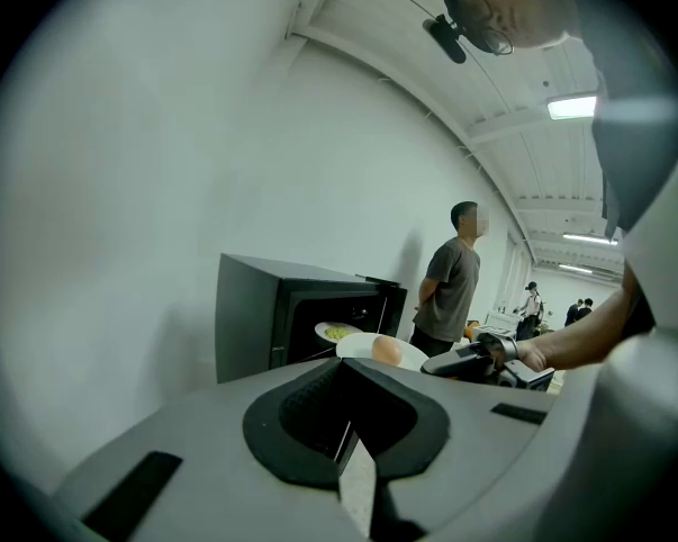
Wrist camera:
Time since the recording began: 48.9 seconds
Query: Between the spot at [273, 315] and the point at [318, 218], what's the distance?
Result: 88.3 cm
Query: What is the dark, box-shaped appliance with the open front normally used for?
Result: It looks like a microwave, which is used for heating food.
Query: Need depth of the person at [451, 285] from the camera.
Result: 94.7 cm
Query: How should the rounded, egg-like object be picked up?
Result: Grip it gently, as it may crack if squeezed hard.
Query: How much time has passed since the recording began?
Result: 48.9 seconds
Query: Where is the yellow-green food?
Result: On a plate inside the open appliance
